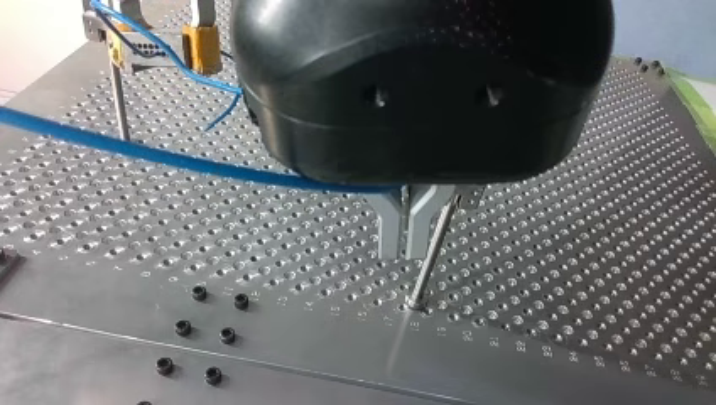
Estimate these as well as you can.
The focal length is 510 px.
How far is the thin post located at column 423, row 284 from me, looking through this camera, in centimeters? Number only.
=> 38.6
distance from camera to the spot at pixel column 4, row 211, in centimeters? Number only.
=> 39.8
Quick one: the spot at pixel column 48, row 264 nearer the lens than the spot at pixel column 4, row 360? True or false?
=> False.
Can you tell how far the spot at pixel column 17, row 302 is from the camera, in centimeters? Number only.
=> 34.0
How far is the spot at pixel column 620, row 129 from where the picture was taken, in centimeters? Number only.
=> 67.5
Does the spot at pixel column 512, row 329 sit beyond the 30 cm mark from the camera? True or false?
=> True.
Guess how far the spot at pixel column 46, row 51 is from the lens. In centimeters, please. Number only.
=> 151.6
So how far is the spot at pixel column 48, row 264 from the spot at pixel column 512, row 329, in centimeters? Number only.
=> 34.5
